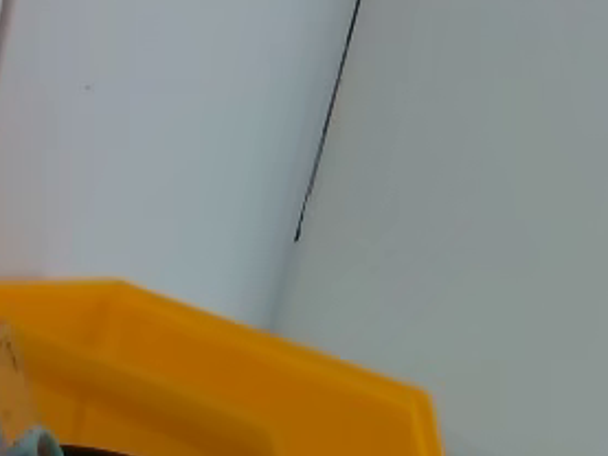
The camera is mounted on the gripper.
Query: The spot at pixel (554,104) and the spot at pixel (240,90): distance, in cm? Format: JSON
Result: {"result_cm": 22}
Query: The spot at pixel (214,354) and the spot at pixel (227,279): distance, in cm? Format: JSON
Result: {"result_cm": 28}
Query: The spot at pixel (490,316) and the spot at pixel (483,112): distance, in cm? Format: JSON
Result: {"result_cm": 14}
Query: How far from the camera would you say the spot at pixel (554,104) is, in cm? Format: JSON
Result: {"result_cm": 93}
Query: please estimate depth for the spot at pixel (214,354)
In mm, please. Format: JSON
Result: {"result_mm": 639}
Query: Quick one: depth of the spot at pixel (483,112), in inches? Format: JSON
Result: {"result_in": 37}
